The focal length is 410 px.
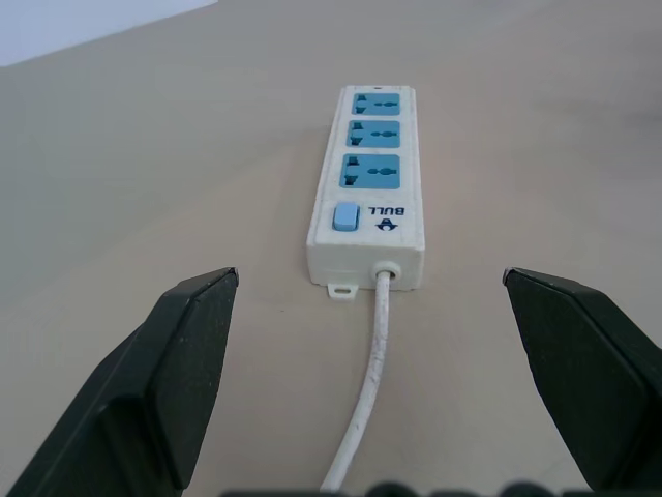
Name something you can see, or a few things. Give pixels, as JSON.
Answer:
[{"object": "thin white cord", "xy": [370, 389]}]

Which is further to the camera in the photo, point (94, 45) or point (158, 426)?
point (94, 45)

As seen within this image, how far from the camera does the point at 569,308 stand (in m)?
0.07

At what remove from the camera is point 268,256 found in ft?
0.72

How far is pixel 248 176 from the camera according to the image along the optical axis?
267 millimetres

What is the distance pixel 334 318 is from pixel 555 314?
0.402ft

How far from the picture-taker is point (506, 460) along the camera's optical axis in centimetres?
14.4

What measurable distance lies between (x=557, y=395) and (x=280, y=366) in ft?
0.39

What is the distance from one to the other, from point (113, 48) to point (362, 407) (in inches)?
18.09

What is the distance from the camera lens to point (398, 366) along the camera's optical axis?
17.5 cm

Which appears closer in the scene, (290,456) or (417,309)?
(290,456)

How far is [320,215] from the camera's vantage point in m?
0.20

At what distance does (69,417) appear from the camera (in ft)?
0.19

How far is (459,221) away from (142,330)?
7.97 inches

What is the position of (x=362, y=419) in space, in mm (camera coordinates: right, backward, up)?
(12, -155, -65)

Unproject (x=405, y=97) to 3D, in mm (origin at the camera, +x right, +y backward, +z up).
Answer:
(49, -266, 100)

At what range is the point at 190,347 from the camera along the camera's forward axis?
0.233 feet

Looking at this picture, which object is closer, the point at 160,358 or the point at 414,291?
the point at 160,358
